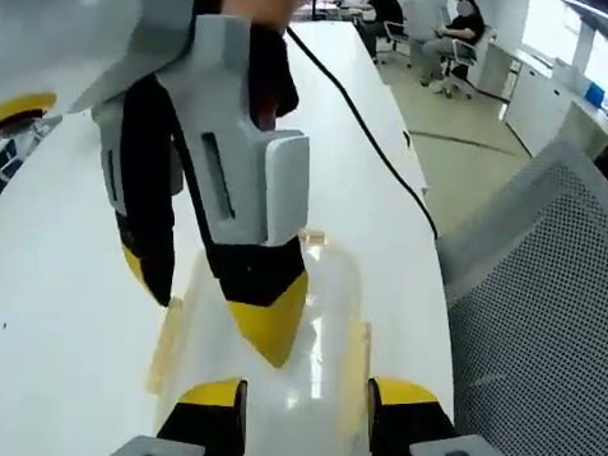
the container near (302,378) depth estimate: 0.181 meters
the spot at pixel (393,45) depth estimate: 3.104 meters
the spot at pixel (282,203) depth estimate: 0.080 meters
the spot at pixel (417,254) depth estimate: 0.248 meters
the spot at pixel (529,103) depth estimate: 1.822 meters
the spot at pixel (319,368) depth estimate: 0.186 meters
